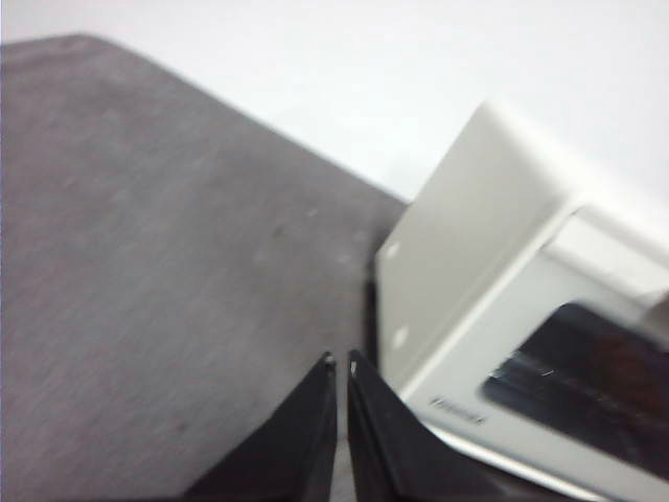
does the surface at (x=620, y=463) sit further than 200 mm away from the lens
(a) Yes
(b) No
(a)
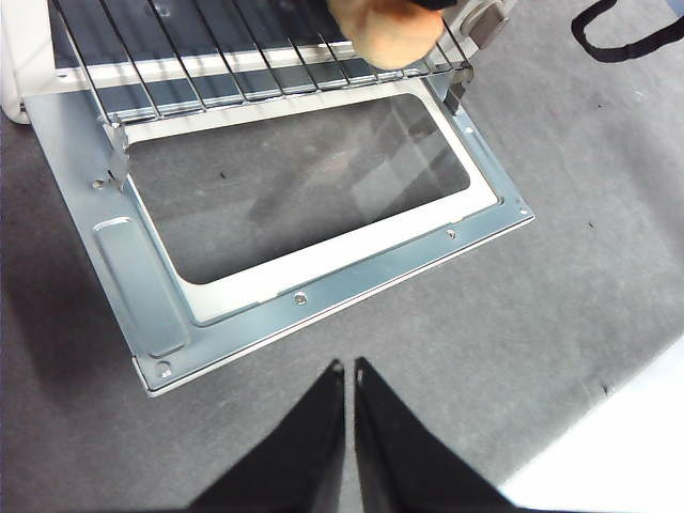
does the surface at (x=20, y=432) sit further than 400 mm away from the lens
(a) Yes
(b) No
(b)
